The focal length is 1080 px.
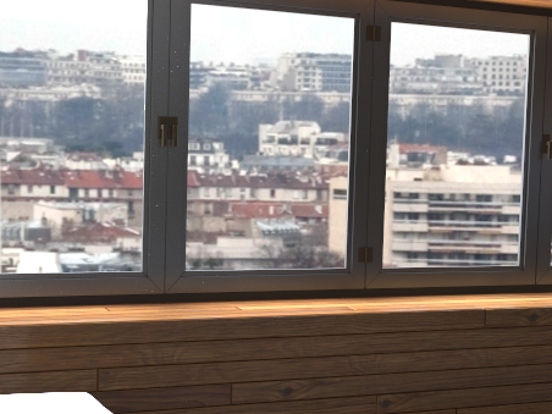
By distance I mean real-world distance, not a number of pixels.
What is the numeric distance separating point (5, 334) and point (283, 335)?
1.09m

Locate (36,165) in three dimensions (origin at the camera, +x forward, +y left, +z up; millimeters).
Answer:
(4518, 975, 168)

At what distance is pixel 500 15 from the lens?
523 centimetres

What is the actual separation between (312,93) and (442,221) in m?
0.91

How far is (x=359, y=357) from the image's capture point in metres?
4.57

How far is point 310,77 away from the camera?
4920 millimetres

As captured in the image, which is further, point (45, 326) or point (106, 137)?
point (106, 137)

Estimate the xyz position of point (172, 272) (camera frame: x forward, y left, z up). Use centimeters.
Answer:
(472, 44, -29)

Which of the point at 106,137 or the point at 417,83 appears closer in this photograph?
the point at 106,137

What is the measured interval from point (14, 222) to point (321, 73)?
4.93ft

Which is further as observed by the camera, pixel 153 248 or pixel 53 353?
pixel 153 248

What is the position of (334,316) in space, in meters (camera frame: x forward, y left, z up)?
(4.51, -0.24, -0.46)

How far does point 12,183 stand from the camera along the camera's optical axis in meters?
4.49

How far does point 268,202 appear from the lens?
4883 mm

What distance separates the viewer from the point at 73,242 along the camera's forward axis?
181 inches

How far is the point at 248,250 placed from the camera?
487cm

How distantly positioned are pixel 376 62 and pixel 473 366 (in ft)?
4.80

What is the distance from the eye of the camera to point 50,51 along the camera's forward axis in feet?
14.8

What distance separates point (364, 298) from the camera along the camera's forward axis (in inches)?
197

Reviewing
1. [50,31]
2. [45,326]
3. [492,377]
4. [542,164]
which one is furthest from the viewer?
[542,164]

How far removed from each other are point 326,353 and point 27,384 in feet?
3.97

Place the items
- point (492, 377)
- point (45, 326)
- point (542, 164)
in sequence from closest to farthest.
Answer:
point (45, 326)
point (492, 377)
point (542, 164)

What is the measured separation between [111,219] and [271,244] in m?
0.73
